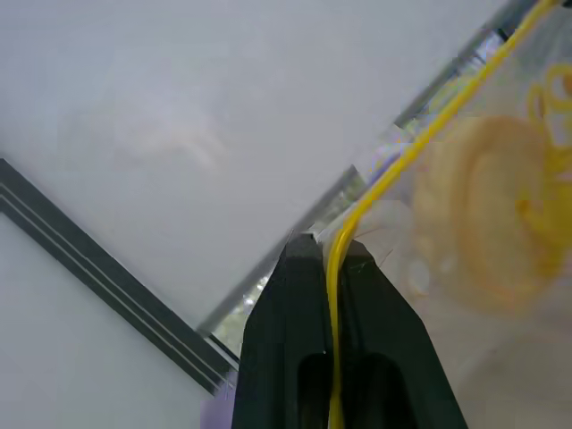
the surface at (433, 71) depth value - 0.759m
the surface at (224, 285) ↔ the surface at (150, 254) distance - 0.141m
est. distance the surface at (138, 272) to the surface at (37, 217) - 0.188m
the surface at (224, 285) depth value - 0.633m
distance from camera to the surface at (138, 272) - 0.607m
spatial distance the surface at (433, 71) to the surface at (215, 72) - 0.463m
